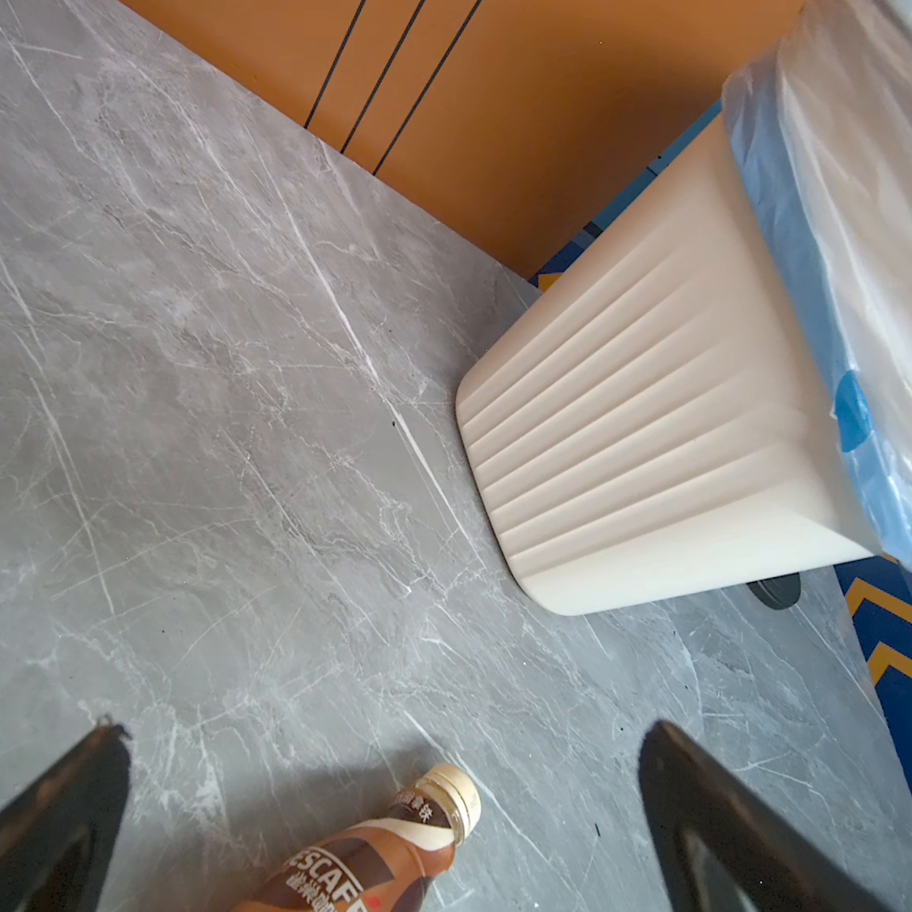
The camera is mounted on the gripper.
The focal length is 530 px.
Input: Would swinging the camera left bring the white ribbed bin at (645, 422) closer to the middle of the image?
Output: no
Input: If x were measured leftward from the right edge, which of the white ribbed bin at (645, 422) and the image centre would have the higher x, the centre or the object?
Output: the centre
